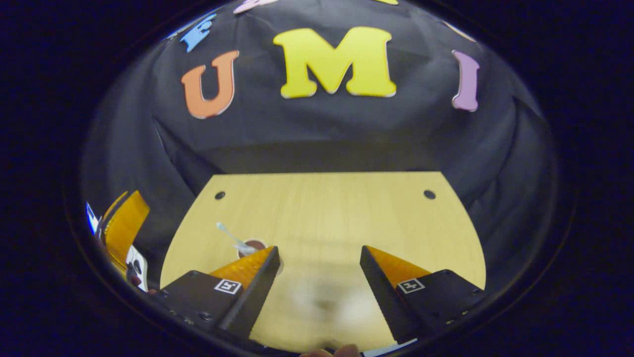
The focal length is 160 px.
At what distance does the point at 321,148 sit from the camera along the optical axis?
0.547 metres

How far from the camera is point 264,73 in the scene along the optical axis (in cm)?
36.5

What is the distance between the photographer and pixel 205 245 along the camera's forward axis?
0.390 metres

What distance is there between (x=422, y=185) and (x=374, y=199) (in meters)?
0.239

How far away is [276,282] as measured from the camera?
0.319 m

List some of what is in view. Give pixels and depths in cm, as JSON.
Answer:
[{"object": "wooden desktop", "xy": [327, 208], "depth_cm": 50.8}]

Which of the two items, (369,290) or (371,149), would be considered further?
(371,149)

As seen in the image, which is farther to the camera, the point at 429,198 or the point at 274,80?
the point at 429,198

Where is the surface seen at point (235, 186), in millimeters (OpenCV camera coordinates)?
(-359, 20, 621)

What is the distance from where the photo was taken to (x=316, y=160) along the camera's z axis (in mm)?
596

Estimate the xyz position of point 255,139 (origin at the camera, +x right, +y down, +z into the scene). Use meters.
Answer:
(-0.232, -0.182, 0.534)

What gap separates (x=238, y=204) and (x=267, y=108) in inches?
15.76

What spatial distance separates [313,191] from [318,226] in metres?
0.165

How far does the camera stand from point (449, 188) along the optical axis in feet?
1.687

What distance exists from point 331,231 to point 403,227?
22.4 cm

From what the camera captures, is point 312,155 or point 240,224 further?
point 312,155

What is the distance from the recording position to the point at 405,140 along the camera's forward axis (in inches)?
18.78

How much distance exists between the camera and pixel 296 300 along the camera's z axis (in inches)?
10.92
